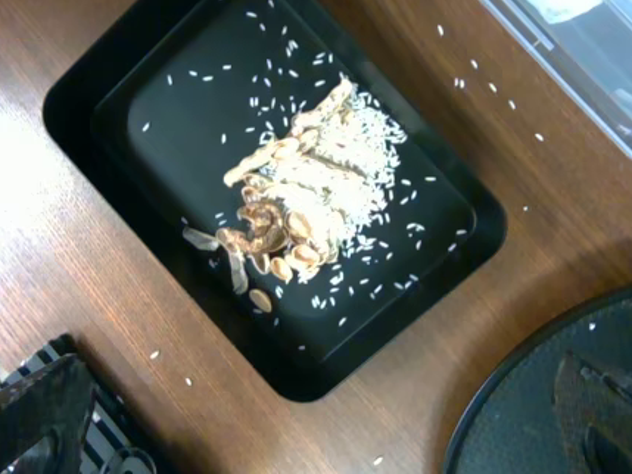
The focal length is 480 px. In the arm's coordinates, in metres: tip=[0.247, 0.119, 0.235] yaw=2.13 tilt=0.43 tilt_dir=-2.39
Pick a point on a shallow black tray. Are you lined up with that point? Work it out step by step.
Shallow black tray: pixel (137, 127)
Where the gripper would land: (355, 246)
Offset right in the image ≈ -0.159 m
Offset up in the image ≈ 0.083 m
Image right, in the arm's axes = (cos(yaw), sin(yaw)) = (cos(2.13), sin(2.13)) = (-0.531, 0.848)
Image up, in the arm's axes = (-sin(yaw), cos(yaw)) = (-0.848, -0.531)
Move = offset right × image right + offset up × image up = -0.159 × (-0.531, 0.848) + 0.083 × (-0.848, -0.531) = (0.014, -0.179) m
Target = tip + move = (0.247, 0.119) + (0.014, -0.179) = (0.261, -0.060) m
Distance to move = √(0.014² + (-0.179)²) = 0.180 m
Lined up (within 0.02 m)? 0.180 ≥ 0.02, so no
